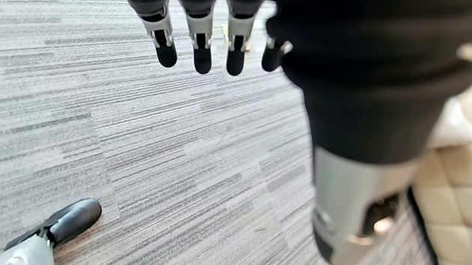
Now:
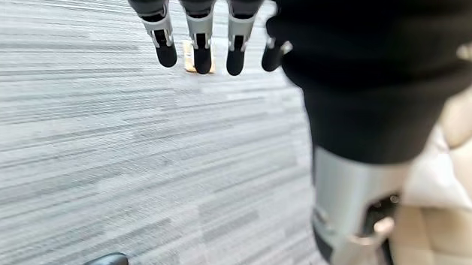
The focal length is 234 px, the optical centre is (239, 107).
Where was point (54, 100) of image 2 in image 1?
[140, 82]
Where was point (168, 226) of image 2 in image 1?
[240, 179]
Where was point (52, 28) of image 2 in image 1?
[127, 23]
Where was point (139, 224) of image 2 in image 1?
[219, 177]
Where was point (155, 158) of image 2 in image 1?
[221, 124]
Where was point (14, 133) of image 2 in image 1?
[117, 110]
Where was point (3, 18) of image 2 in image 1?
[89, 17]
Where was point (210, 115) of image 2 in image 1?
[255, 87]
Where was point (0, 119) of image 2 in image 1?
[104, 100]
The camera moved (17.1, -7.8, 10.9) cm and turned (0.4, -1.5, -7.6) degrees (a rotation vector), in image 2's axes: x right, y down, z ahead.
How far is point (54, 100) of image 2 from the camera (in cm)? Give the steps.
Match in image 1: (140, 82)
Lens distortion: small
With the camera's turn undone = (140, 82) rotated by (-0.4, 1.5, 7.6) degrees = (151, 72)
Shift in x = 151 − 54 = 97 px
Pixels from centre = 151 − 239 = -88 px
Depth = (focal length × move right − pixels from centre × move ahead) ÷ shift = (234 × 17.1 − (-88) × 10.9) ÷ 97 = (4001.4 − (-959.2)) ÷ 97 = 4960.6 ÷ 97 = 51.1 cm
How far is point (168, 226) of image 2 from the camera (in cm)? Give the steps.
Match in image 1: (240, 179)
Lens distortion: small
With the camera's turn undone = (240, 179) rotated by (-0.4, 1.5, 7.6) degrees = (236, 181)
Shift in x = 236 − 168 = 68 px
Pixels from centre = 236 − 239 = -3 px
Depth = (focal length × move right − pixels from centre × move ahead) ÷ shift = (234 × 17.1 − (-3) × 10.9) ÷ 68 = (4001.4 − (-32.7)) ÷ 68 = 4034.1 ÷ 68 = 59.3 cm
